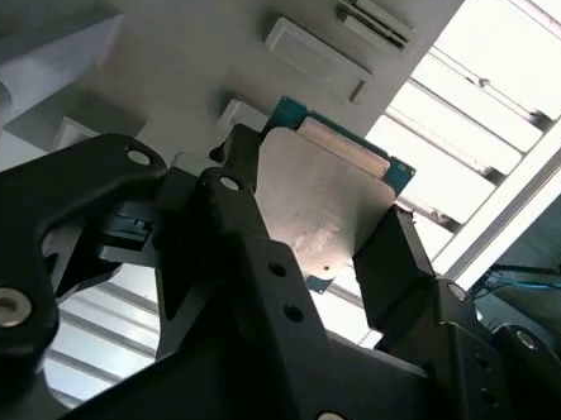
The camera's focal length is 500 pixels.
Q: Could you estimate how far pixel [113, 5] is from the camera (m)?
A: Approximately 0.251 m
Q: Could you estimate how far pixel [165, 394] is from the camera (m)?
A: Approximately 0.066 m
Q: Could you estimate how far pixel [360, 103] is from the camera (m)?
A: Approximately 0.259 m
Q: Could you estimate how far the cpu near [326, 197] is from the camera (m)?
A: Approximately 0.142 m
Q: Could you estimate how far pixel [89, 30] is from the camera (m)?
A: Approximately 0.220 m
